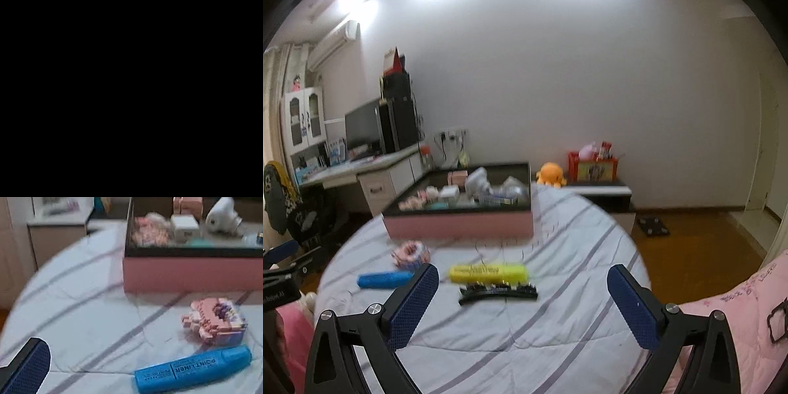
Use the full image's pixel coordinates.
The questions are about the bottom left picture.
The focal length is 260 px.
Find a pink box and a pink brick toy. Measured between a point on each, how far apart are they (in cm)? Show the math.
Pink box: at (224, 274), depth ≈ 29.2 cm
Pink brick toy: at (215, 322), depth ≈ 22.8 cm
Offset in the image plane ≈ 4.9 cm
Depth offset = 29.2 - 22.8 = 6.4 cm
Distance = sqrt(offset in the image plane^2 + depth offset^2) = sqrt(4.9^2 + 6.4^2) = 8.1 cm
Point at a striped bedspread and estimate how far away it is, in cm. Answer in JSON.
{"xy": [94, 307], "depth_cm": 26.7}
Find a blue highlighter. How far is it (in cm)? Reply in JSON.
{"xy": [194, 368], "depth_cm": 19.5}
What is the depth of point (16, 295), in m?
1.181
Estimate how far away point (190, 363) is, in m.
0.199
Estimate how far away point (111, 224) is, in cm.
119.1
